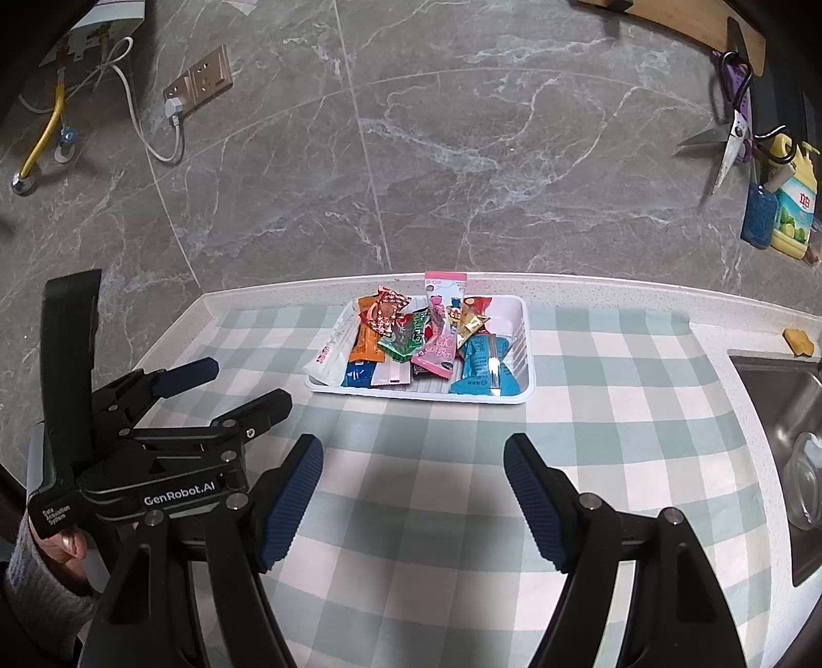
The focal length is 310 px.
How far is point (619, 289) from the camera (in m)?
0.399
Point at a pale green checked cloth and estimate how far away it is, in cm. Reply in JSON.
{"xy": [412, 562], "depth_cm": 23.3}
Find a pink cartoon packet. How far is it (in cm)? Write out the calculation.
Location: (443, 286)
Edge pixels: (431, 371), (446, 271)
Span in pixels = √((446 - 431)² + (371 - 271)²) = 101 px
Physical span ≈ 11.9 cm
Depth = focal length · physical span / span in pixels = 310 · 11.9 / 101 = 36.5 cm
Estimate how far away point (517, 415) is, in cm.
33.3
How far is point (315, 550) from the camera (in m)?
0.248
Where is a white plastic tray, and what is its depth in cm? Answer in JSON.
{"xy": [509, 312], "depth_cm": 44.6}
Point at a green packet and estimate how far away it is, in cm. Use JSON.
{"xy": [406, 339], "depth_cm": 38.7}
